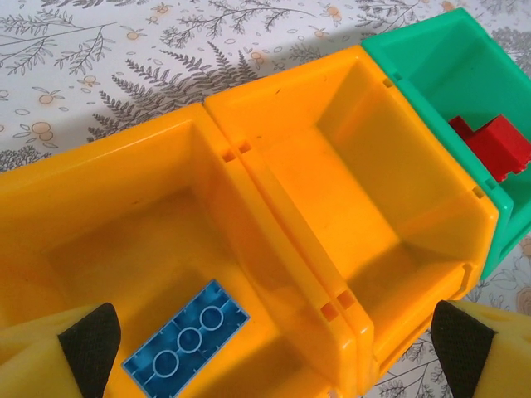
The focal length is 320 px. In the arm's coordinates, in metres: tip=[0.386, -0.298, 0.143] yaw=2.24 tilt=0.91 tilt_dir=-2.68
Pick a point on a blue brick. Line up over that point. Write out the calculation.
Blue brick: pixel (177, 351)
Where the gripper would land: (230, 333)
Offset right in the picture ≈ -0.027 m
Offset up in the picture ≈ -0.009 m
Picture right, in the arm's axes = (cos(yaw), sin(yaw)) = (cos(2.24), sin(2.24)) = (-0.620, 0.784)
Picture up, in the arm's axes = (-sin(yaw), cos(yaw)) = (-0.784, -0.620)
Move = offset right × picture right + offset up × picture up = -0.027 × (-0.620, 0.784) + (-0.009) × (-0.784, -0.620) = (0.024, -0.016) m
Target = tip + move = (0.386, -0.298) + (0.024, -0.016) = (0.410, -0.314) m
Distance to move = √(0.024² + (-0.016)²) = 0.029 m
Lined up before the move (within 0.02 m)? 0.029 ≥ 0.02, so no
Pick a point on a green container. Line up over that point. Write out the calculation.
Green container: pixel (443, 61)
Where the gripper would land: (230, 333)
Offset right in the picture ≈ 0.179 m
Offset up in the picture ≈ 0.222 m
Picture right, in the arm's axes = (cos(yaw), sin(yaw)) = (cos(2.24), sin(2.24)) = (-0.620, 0.784)
Picture up, in the arm's axes = (-sin(yaw), cos(yaw)) = (-0.784, -0.620)
Move = offset right × picture right + offset up × picture up = 0.179 × (-0.620, 0.784) + 0.222 × (-0.784, -0.620) = (-0.285, 0.003) m
Target = tip + move = (0.386, -0.298) + (-0.285, 0.003) = (0.101, -0.295) m
Distance to move = √((-0.285)² + 0.003²) = 0.285 m
Lined up before the move (within 0.02 m)? 0.285 ≥ 0.02, so no
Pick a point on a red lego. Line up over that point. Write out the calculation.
Red lego: pixel (499, 144)
Where the gripper would land: (230, 333)
Offset right in the picture ≈ 0.196 m
Offset up in the picture ≈ 0.130 m
Picture right, in the arm's axes = (cos(yaw), sin(yaw)) = (cos(2.24), sin(2.24)) = (-0.620, 0.784)
Picture up, in the arm's axes = (-sin(yaw), cos(yaw)) = (-0.784, -0.620)
Move = offset right × picture right + offset up × picture up = 0.196 × (-0.620, 0.784) + 0.130 × (-0.784, -0.620) = (-0.223, 0.073) m
Target = tip + move = (0.386, -0.298) + (-0.223, 0.073) = (0.163, -0.225) m
Distance to move = √((-0.223)² + 0.073²) = 0.235 m
Lined up before the move (within 0.02 m)? 0.235 ≥ 0.02, so no
